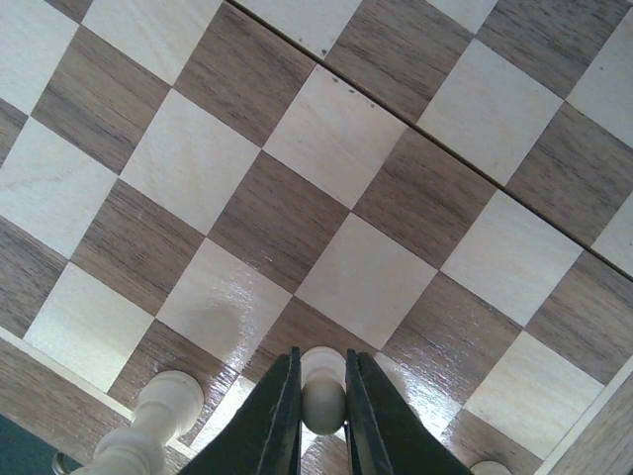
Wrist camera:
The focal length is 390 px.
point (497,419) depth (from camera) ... 11.6 centimeters
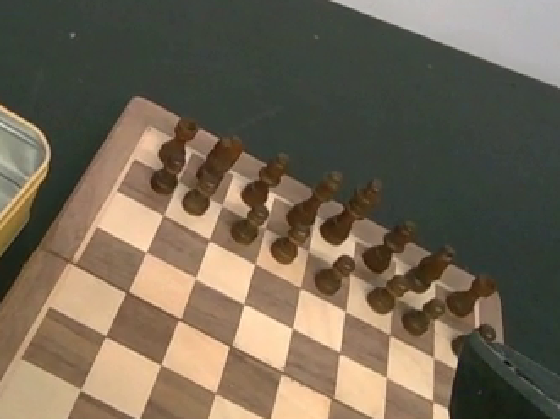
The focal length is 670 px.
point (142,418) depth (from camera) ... 30.8 centimeters
